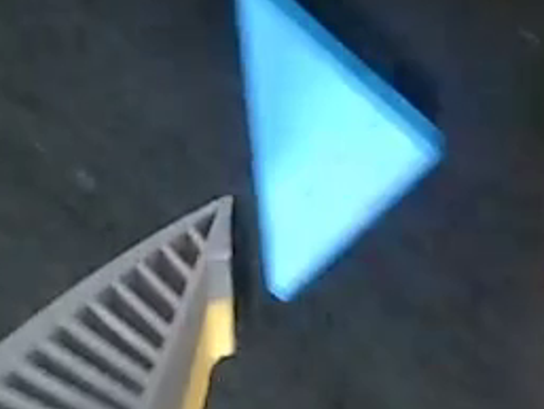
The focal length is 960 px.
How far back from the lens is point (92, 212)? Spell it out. Six inches.
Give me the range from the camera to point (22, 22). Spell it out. Five inches.
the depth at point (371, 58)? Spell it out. Five inches.
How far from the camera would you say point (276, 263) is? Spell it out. Five inches.
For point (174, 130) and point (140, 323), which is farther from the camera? Point (174, 130).
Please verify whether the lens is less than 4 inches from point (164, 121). No.
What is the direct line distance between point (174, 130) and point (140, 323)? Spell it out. Two inches.
